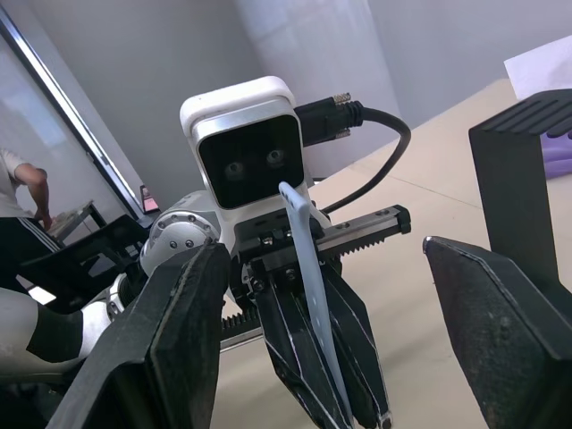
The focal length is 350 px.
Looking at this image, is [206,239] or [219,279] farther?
[206,239]

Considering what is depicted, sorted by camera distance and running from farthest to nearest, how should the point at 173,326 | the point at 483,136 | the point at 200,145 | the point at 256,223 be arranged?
1. the point at 483,136
2. the point at 256,223
3. the point at 200,145
4. the point at 173,326

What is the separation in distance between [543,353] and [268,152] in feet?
0.364

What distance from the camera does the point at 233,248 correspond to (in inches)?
6.65

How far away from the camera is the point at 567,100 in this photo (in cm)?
18.6

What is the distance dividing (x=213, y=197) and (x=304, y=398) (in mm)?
91

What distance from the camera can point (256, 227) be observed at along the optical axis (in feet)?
0.536

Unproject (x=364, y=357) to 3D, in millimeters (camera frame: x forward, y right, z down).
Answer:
(100, 22, 42)

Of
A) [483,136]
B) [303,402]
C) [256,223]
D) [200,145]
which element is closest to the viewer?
[303,402]

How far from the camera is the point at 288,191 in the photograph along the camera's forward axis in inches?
4.66

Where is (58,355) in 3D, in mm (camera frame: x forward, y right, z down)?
(276, -182, 115)

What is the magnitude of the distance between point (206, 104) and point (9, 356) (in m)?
0.255

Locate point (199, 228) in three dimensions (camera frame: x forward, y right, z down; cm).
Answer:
(24.2, -6.0, 1.2)

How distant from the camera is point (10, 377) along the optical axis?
25.9cm

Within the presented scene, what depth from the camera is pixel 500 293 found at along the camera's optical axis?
66 mm

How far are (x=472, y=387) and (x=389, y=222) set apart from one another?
0.278 feet

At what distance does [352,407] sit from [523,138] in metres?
0.192

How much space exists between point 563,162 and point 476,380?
16.88 inches

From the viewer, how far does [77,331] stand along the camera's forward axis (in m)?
0.291

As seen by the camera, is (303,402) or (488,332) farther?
(303,402)

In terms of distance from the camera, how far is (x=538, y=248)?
0.246m

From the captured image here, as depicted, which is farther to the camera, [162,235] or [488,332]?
[162,235]

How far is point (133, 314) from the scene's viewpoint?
0.063 m
